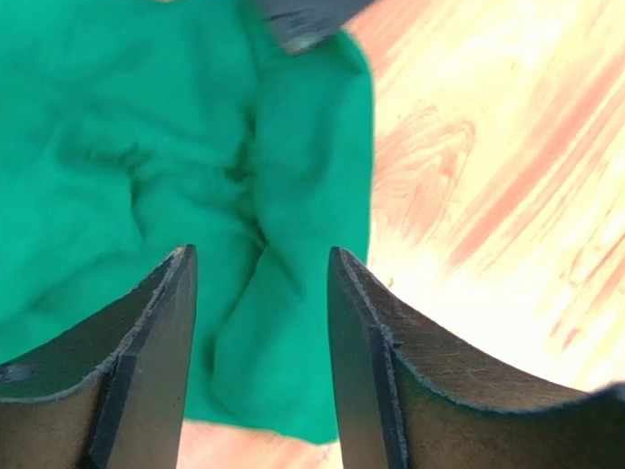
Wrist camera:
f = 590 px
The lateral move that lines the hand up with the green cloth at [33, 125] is 12.1 centimeters to the left.
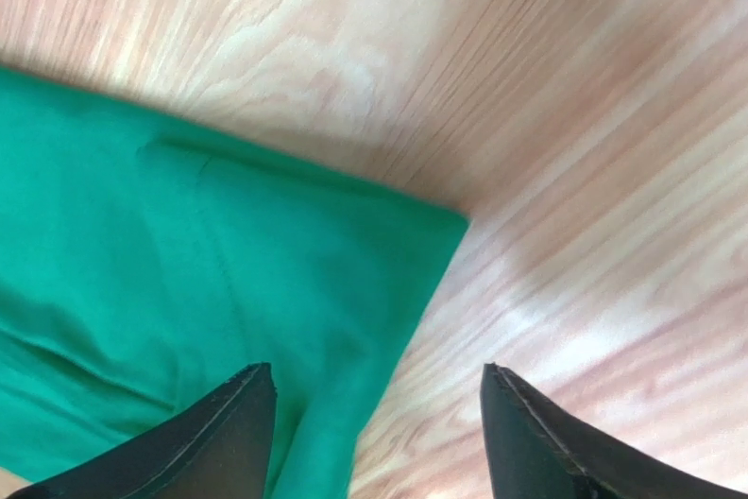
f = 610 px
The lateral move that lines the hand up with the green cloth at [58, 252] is 11.2 centimeters to the left.
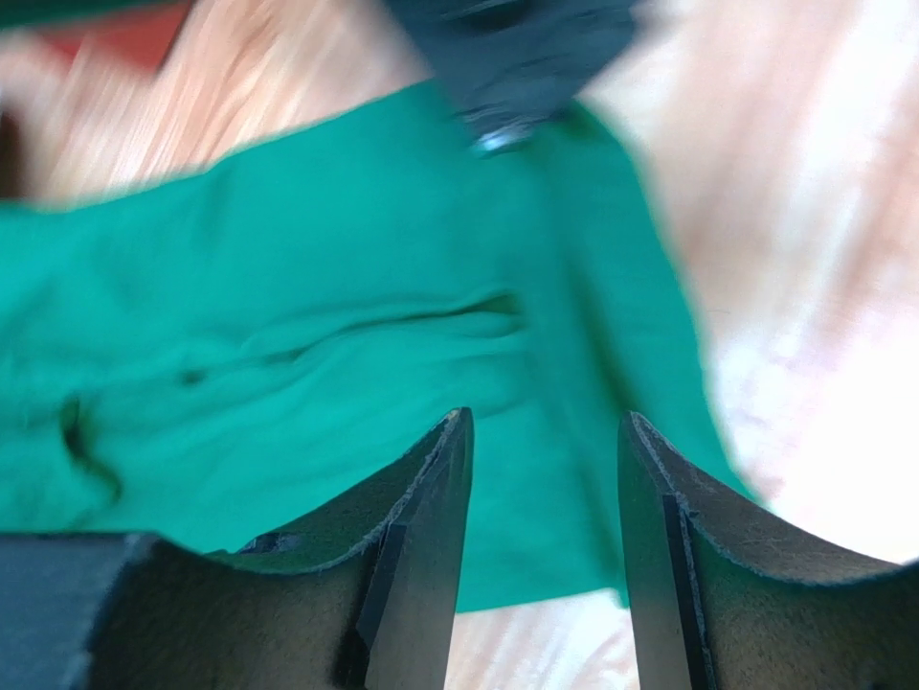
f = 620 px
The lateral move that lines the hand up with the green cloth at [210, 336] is 15.2 centimeters to the left.
